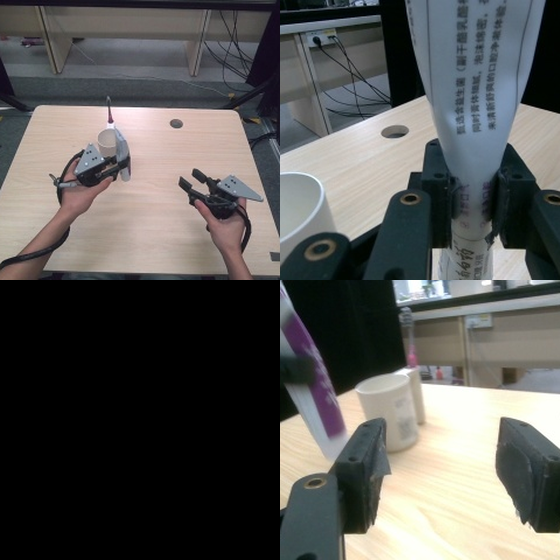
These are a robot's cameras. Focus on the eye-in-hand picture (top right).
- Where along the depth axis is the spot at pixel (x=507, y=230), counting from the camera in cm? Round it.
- 8 centimetres
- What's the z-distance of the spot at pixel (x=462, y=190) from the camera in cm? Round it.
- 8 centimetres
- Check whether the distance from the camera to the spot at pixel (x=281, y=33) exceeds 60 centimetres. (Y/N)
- Y
